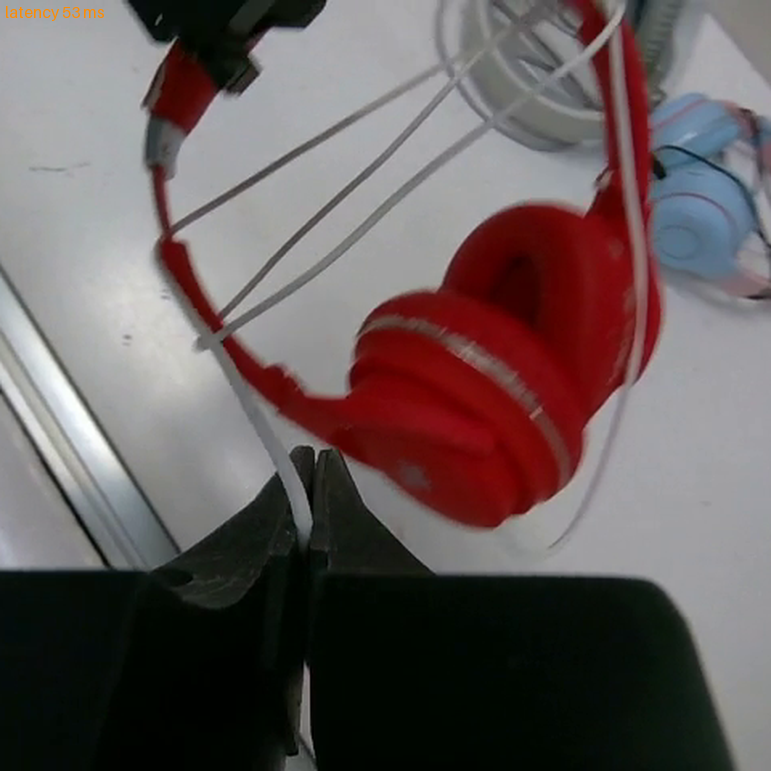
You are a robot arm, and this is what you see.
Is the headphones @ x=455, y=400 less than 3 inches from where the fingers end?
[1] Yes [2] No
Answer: [1]
